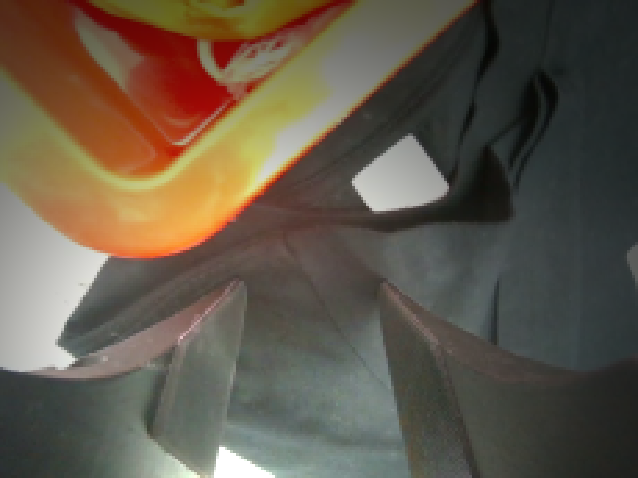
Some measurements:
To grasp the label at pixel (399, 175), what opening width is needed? 3.1 centimeters
